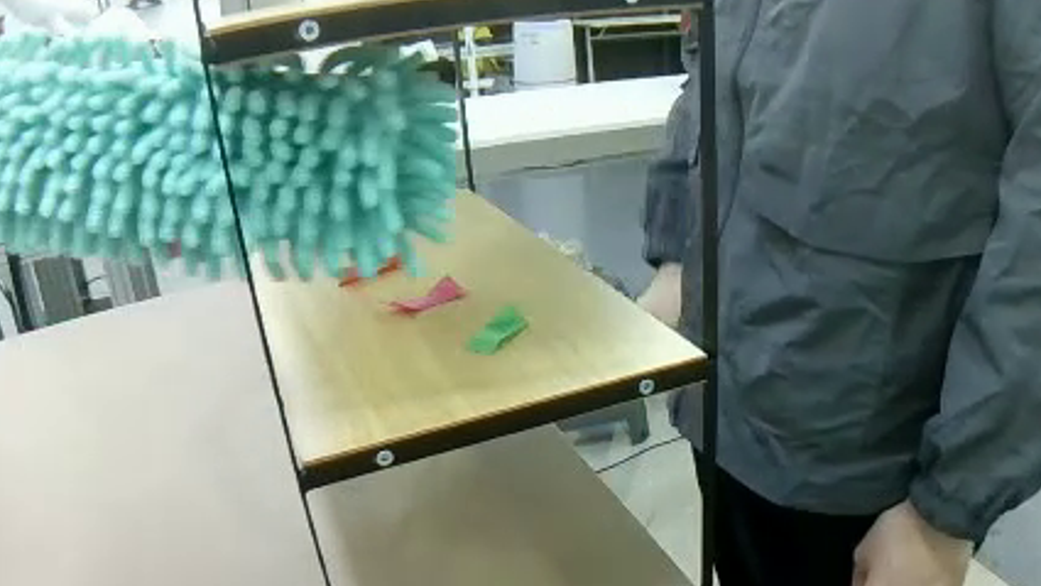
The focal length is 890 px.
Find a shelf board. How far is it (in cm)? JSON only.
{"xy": [385, 388], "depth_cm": 42.8}
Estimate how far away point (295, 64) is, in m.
0.35
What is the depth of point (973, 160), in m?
0.46
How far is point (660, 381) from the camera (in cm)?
43.1
